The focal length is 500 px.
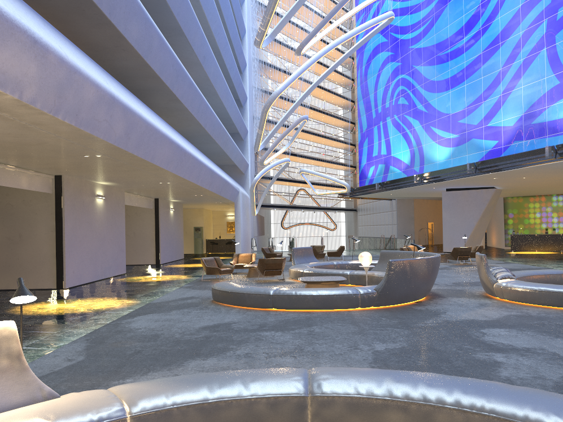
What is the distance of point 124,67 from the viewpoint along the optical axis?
15.5 m

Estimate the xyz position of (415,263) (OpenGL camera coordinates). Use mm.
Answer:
(2770, -1078, -10282)

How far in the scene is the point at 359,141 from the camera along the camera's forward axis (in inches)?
1601

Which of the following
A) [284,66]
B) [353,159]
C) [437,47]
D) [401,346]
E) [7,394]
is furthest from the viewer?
[353,159]

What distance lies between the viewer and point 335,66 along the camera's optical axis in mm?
26924

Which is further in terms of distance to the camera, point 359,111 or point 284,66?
point 284,66

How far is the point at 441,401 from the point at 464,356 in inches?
114

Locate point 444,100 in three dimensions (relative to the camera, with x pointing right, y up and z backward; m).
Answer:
(9.51, 6.42, -29.34)

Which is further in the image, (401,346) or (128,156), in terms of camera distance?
(128,156)

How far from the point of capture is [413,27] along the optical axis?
32712 millimetres

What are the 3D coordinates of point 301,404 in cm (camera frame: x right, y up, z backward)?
(15, -149, -381)

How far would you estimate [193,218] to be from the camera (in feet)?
126

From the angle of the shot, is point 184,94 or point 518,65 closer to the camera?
point 184,94

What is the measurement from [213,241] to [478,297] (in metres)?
28.7

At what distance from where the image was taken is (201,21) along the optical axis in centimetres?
2440

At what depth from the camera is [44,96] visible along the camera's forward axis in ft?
24.0

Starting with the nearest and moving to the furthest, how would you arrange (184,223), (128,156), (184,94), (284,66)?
(128,156), (184,94), (184,223), (284,66)

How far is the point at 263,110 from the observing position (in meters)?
23.4

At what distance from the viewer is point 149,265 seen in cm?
2535

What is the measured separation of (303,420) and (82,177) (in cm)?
1423

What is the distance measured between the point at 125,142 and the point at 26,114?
3.24 meters

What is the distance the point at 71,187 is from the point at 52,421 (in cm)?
1354

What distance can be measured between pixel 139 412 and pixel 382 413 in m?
1.77
